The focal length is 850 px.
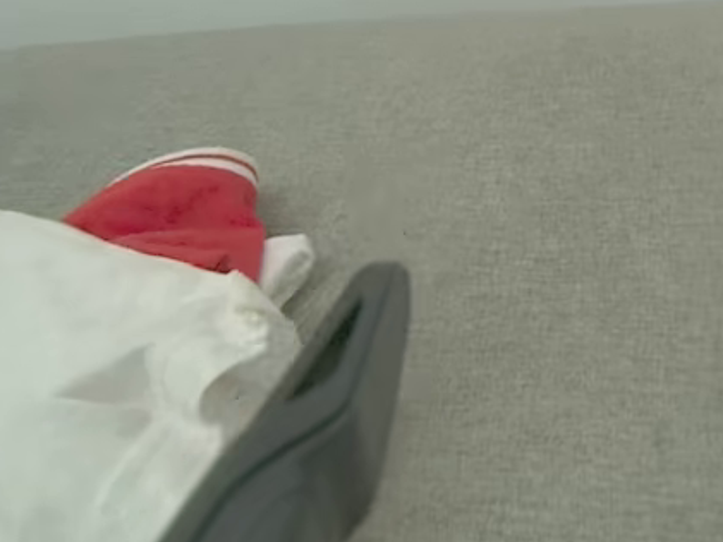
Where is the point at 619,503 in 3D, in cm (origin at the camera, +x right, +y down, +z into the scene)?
(6.7, 6.1, 21.3)

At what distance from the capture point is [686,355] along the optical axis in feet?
0.778

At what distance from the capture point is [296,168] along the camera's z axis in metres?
0.368

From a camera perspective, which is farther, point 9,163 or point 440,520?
point 9,163

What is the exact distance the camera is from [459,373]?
0.848ft

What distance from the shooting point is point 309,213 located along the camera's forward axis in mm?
340

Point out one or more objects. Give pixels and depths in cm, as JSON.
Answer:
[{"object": "garment", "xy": [18, 491], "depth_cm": 19.3}]

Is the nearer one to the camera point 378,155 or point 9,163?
point 378,155

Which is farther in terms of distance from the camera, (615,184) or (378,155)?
(378,155)

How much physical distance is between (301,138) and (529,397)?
0.186 meters

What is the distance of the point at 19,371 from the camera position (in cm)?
21.2

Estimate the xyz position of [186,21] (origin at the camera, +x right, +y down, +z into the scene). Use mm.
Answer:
(-142, -210, 741)

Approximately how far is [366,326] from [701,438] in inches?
6.19

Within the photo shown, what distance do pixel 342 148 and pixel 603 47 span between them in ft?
0.453

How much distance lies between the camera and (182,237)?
0.964ft

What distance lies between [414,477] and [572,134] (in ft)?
0.538

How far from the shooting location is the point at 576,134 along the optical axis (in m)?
0.333

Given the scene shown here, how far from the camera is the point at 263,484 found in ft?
0.263
